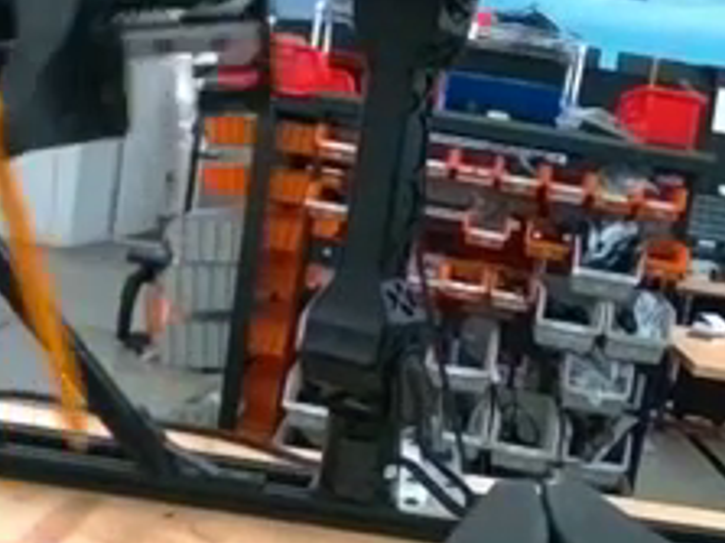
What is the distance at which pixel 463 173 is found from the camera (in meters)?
2.289

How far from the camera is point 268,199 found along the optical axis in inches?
102.84

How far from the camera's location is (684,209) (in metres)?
2.267

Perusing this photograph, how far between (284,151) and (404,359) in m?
1.899

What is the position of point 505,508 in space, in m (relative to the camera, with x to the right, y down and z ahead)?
(0.013, 0.022, 0.094)

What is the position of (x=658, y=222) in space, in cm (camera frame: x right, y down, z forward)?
(64.0, -10.3, 224.6)

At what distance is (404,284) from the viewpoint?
755 mm

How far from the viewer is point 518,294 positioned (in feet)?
7.425

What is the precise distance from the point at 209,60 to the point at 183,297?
278.1 centimetres

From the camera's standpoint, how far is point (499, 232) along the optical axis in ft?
7.506

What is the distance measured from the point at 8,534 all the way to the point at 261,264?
1.992 metres

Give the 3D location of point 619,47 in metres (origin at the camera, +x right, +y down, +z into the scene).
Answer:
(1.190, -1.027, 4.854)

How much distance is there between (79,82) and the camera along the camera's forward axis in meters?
0.381

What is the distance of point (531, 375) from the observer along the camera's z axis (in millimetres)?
2320

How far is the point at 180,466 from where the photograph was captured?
0.753m
